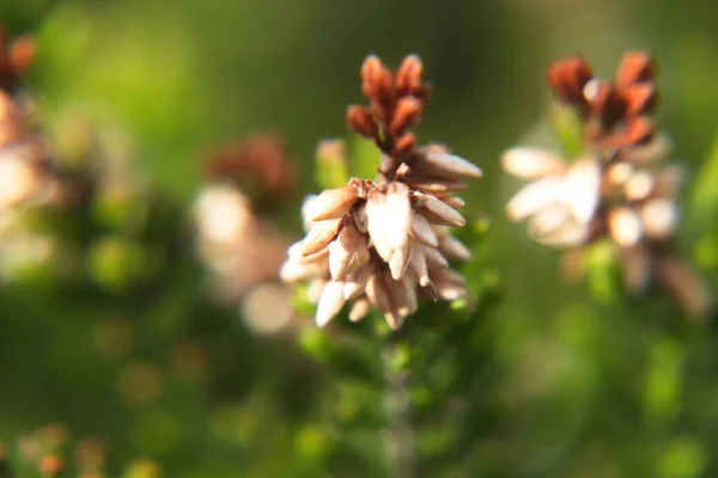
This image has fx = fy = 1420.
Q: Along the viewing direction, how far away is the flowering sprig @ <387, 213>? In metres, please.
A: 0.115 m.
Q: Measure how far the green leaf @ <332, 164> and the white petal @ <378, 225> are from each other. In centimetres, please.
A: 1.8 cm.
